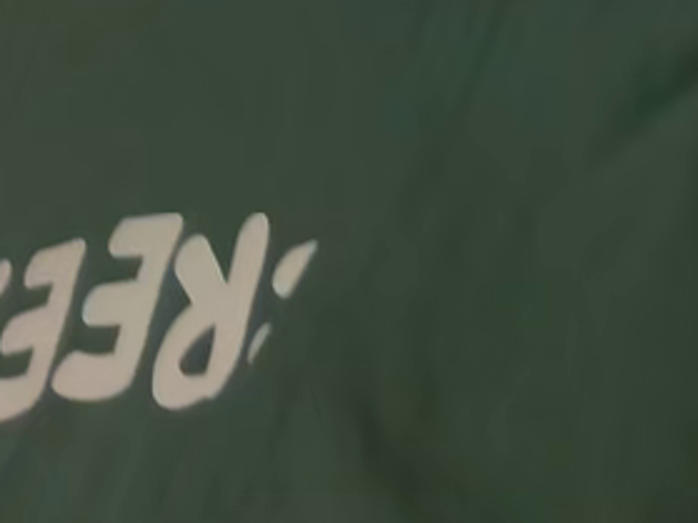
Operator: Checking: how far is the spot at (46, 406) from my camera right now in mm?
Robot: approximately 416mm
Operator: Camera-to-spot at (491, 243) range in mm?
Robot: approximately 312mm
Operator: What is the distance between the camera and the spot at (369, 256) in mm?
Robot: approximately 342mm
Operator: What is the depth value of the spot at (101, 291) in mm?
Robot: approximately 422mm
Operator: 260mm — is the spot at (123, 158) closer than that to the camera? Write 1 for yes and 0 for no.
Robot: 0
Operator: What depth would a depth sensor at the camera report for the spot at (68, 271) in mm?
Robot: approximately 441mm
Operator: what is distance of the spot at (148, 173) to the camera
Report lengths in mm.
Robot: approximately 432mm
